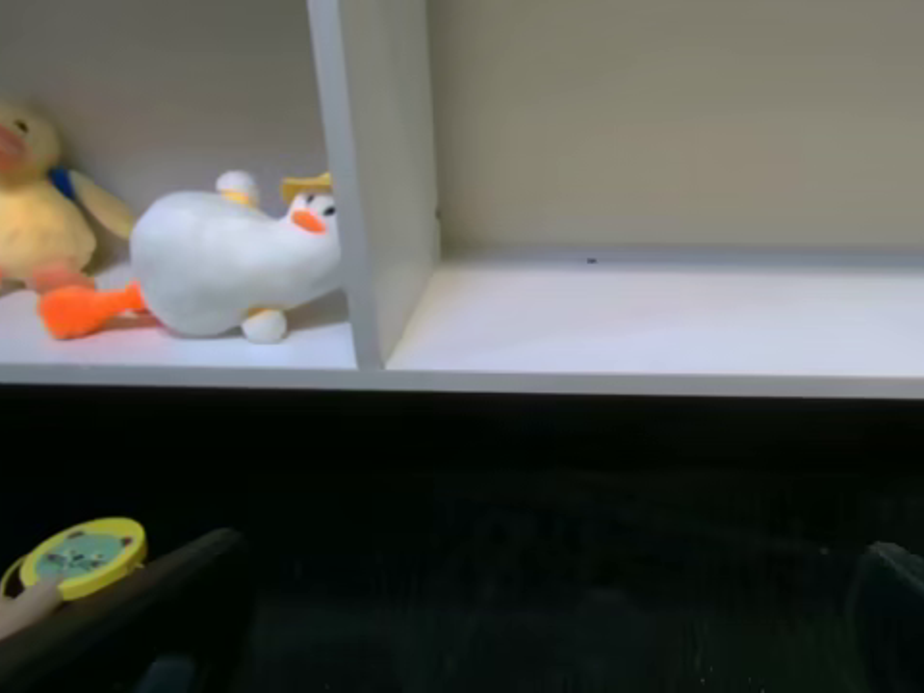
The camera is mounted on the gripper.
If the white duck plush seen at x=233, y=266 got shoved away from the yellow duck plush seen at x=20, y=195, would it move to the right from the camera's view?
yes

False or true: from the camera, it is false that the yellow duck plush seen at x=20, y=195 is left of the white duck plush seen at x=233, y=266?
false

